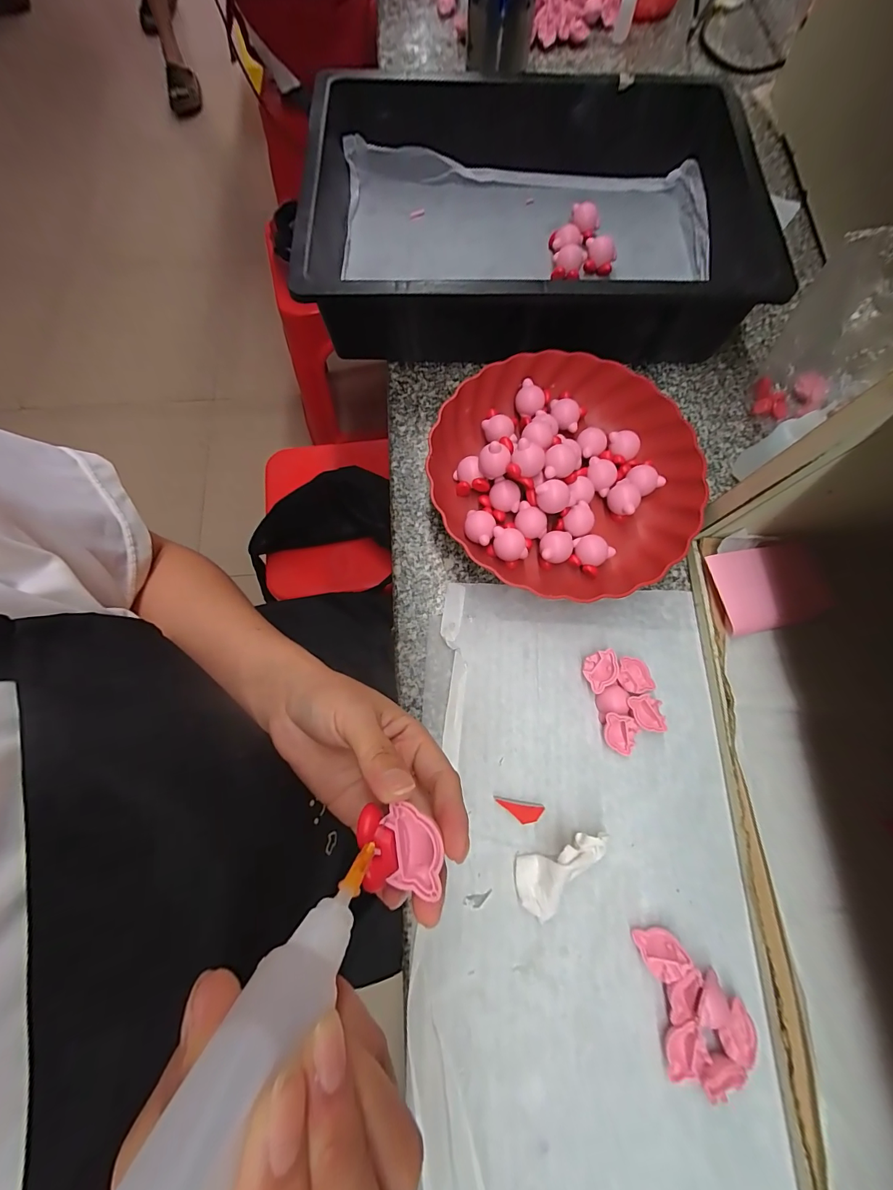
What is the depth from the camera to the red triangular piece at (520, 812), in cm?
31.6
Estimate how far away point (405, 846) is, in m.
0.155
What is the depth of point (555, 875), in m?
0.284
